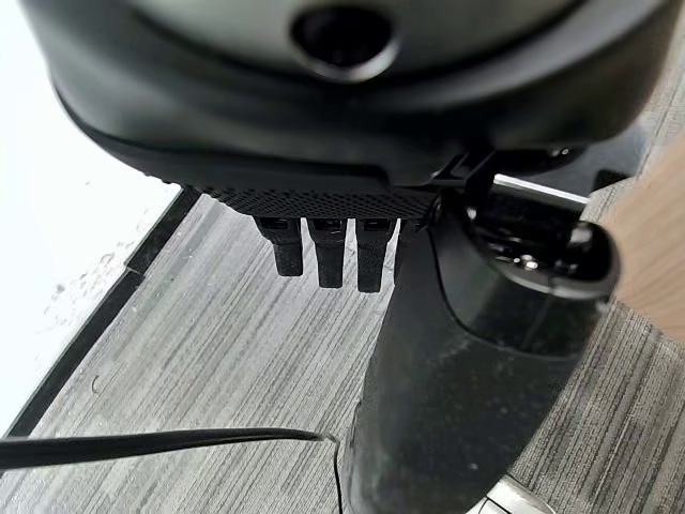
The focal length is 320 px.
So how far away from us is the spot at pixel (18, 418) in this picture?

~66.7 cm

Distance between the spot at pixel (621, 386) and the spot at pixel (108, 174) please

~99.7 cm

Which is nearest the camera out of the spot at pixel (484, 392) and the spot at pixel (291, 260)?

the spot at pixel (484, 392)

